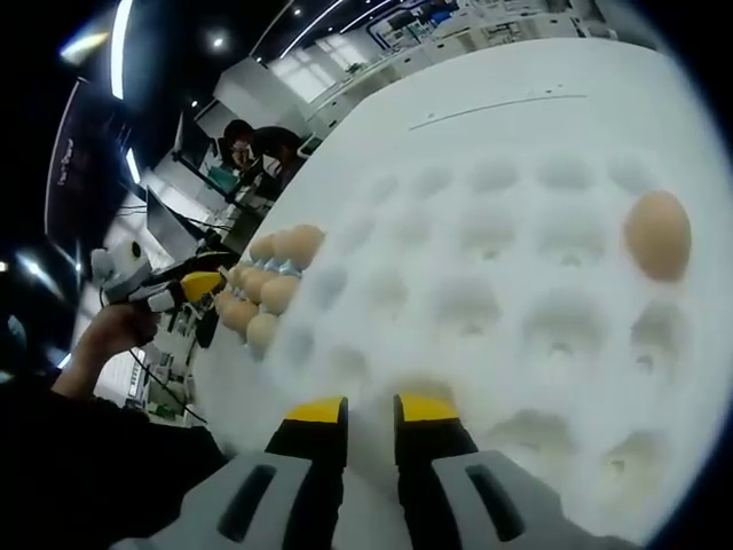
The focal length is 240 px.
**Question:** what depth is point <348, 104> at
**Answer:** Approximately 2481 millimeters

**Question:** Is point <348, 91> more distant from the camera than 4000 millimeters?
**Answer:** No

**Question:** For the log: distance between point <483, 393> and point <485, 446>?
**Answer:** Approximately 23 millimeters

**Question:** checking depth order, point <483, 393> or point <447, 274> nearer the camera?
**Answer:** Point <483, 393>

